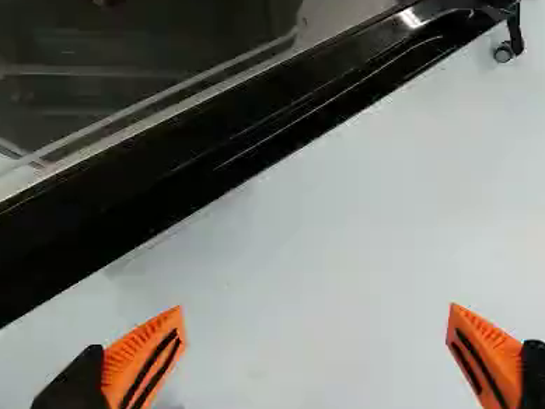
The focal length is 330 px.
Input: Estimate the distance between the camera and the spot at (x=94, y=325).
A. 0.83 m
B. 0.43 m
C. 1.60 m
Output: A
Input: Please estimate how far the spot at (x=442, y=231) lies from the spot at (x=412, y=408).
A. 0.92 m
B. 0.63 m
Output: B
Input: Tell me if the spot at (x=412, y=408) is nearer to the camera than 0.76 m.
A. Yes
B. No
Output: B
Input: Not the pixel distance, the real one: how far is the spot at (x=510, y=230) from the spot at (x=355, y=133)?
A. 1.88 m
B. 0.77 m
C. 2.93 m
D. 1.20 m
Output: B
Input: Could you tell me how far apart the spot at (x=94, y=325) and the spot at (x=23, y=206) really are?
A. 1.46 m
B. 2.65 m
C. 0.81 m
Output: C
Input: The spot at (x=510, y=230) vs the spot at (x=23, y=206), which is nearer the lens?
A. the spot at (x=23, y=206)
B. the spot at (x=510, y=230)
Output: A
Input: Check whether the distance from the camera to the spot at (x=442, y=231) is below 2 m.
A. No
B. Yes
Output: B
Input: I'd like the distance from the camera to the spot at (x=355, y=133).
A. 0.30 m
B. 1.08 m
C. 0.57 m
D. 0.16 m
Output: B
